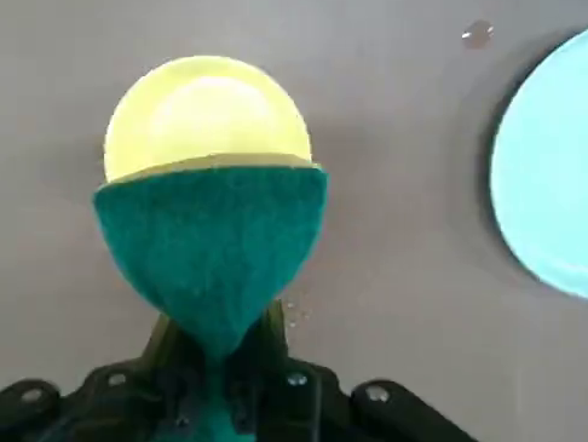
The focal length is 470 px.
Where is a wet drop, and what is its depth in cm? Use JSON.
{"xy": [478, 34], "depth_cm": 29.5}
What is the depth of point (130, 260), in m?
0.124
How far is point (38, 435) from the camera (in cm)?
9.1
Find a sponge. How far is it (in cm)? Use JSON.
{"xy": [212, 234], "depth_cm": 12.1}
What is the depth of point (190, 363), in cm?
11.5
